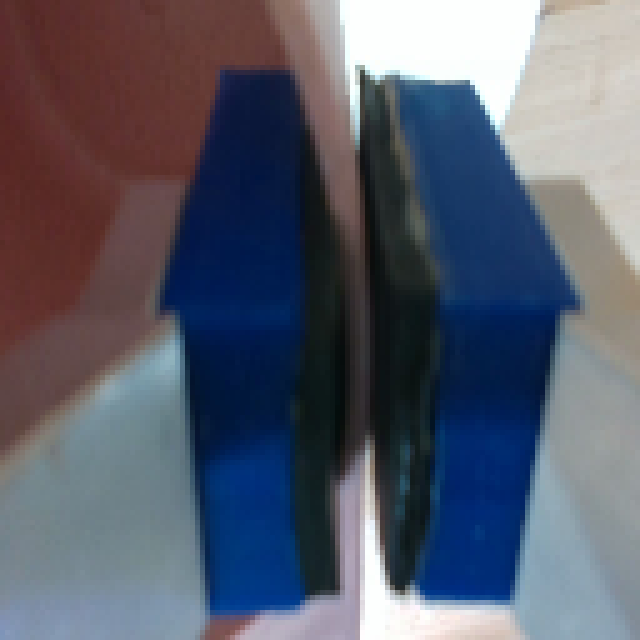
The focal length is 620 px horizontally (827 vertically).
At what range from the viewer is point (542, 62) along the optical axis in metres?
0.24

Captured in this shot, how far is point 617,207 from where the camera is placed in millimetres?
277

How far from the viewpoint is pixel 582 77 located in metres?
0.25

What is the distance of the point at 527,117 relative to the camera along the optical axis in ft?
0.83

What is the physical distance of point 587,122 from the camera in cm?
25.7
